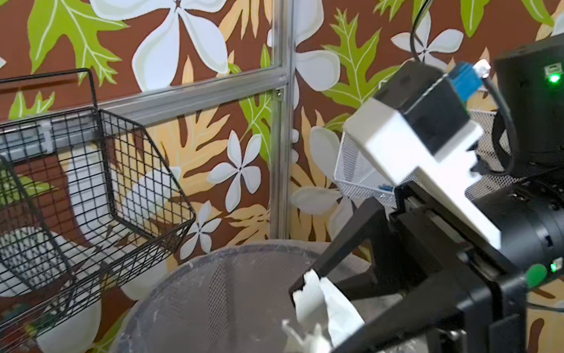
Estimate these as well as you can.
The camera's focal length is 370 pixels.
Looking at this photo, what's the depth of the surface at (16, 78)? Answer in a sentence. -> The camera is separated from the surface at (16, 78) by 13.6 inches.
does the camera sit more than 13 inches from the surface at (350, 89)
(yes/no) -> Yes
Guess how far the surface at (97, 313) is from the lens. Answer in a sentence. -> In this image, the depth of the surface at (97, 313) is roughly 20.7 inches.
Find the depth of the surface at (284, 134). Answer in a sentence. -> The picture puts the surface at (284, 134) at a depth of 29.1 inches.
